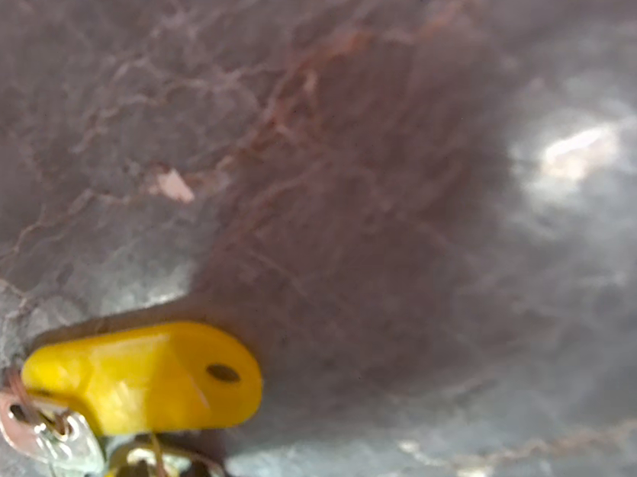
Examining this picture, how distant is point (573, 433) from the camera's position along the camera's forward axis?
9.0 centimetres

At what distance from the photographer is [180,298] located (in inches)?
3.22

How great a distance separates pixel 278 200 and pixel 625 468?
6.2 cm

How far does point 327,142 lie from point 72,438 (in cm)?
7.6

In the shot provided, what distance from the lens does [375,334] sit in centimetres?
8.3

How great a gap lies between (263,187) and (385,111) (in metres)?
0.02

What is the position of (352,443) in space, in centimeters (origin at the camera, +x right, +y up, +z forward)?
(0.4, -3.2, 9.5)

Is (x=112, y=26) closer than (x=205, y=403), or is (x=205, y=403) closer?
(x=112, y=26)

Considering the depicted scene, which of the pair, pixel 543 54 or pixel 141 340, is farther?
pixel 141 340

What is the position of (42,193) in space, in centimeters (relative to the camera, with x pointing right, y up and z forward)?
(-4.3, 0.6, 7.2)

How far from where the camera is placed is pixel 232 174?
70 mm

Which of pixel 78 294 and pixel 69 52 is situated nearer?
pixel 69 52

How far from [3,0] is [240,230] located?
0.04 m

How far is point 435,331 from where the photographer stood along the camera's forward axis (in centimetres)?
8.2

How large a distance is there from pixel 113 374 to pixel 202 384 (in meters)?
0.02

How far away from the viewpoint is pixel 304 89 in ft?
0.21

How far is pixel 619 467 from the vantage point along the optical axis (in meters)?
0.09

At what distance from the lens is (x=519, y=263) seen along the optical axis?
0.08 m

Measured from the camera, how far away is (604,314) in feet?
0.26

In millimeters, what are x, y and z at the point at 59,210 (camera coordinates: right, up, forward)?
(-41, 4, 74)

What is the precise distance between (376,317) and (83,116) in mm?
50
